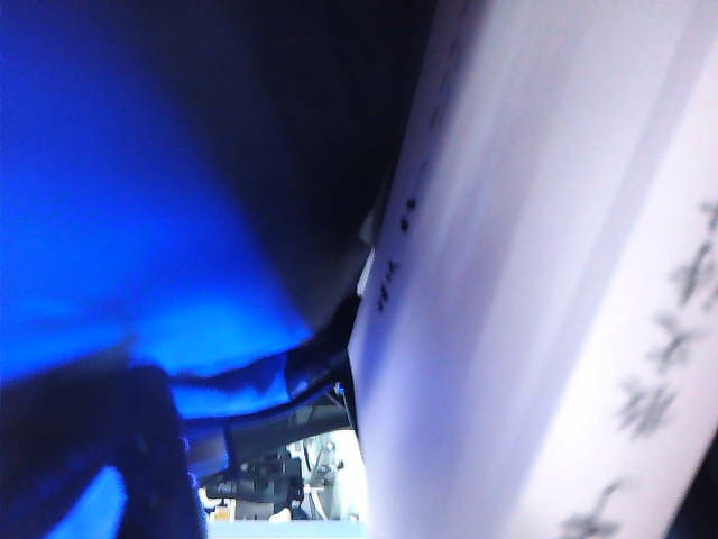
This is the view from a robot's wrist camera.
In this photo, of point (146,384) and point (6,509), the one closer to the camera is point (6,509).
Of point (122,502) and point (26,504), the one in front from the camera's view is point (122,502).
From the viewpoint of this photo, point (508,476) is 90 millimeters away.
